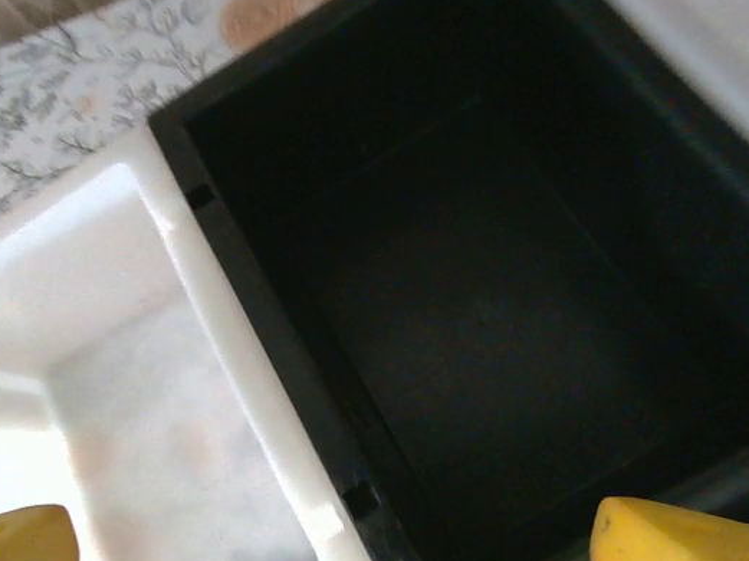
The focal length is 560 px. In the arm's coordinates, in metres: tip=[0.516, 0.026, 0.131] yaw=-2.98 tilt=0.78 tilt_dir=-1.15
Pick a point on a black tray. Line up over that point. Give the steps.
Black tray: pixel (496, 304)
Going straight down, the gripper lands at: (369, 520)
Error right in the image ≈ 0.037 m
Error up in the image ≈ 0.071 m
Image right, in the arm's axes = (cos(yaw), sin(yaw)) = (cos(-2.98), sin(-2.98)) = (-0.987, -0.161)
Image up, in the arm's axes = (-sin(yaw), cos(yaw)) = (0.161, -0.987)
Move = error right × image right + error up × image up = 0.037 × (-0.987, -0.161) + 0.071 × (0.161, -0.987) = (-0.025, -0.076) m
New position = tip + move = (0.516, 0.026) + (-0.025, -0.076) = (0.491, -0.050) m
Distance to move = √((-0.025)² + (-0.076)²) = 0.080 m
Lined up before moving (within 0.02 m)? 0.080 ≥ 0.02, so no
